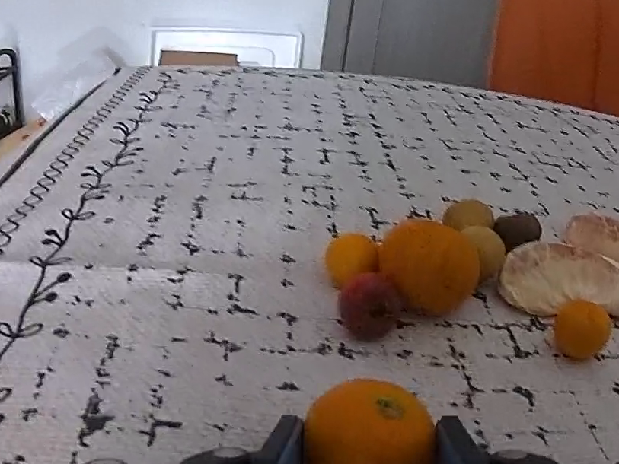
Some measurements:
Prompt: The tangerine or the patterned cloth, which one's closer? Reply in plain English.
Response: It looks like the tangerine is nearer.

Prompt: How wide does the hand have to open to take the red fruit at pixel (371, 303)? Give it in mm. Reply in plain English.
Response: Roughly 24 mm.

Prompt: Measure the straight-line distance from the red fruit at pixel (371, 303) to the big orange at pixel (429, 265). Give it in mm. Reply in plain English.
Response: I'd say 27 mm.

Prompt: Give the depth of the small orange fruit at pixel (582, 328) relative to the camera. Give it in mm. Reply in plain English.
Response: Close to 220 mm.

